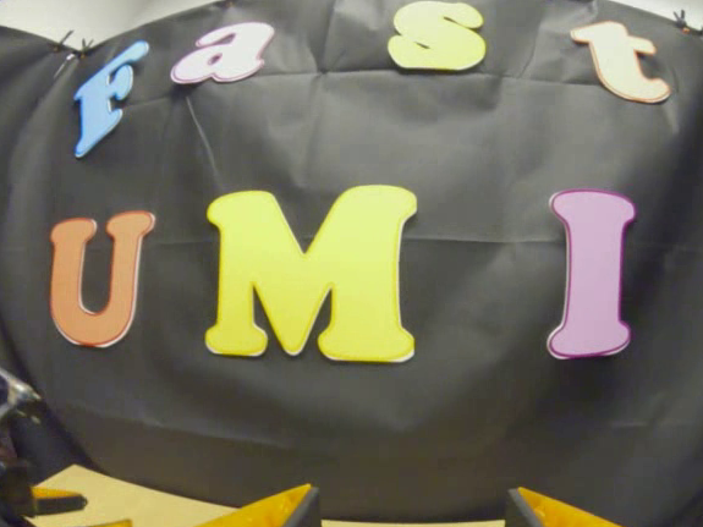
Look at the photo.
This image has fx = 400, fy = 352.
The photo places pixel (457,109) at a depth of 65.4 centimetres.
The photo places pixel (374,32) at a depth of 70.0 centimetres.
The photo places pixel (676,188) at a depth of 54.4 centimetres.
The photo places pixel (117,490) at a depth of 59.1 centimetres.
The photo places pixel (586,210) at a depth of 56.6 centimetres.
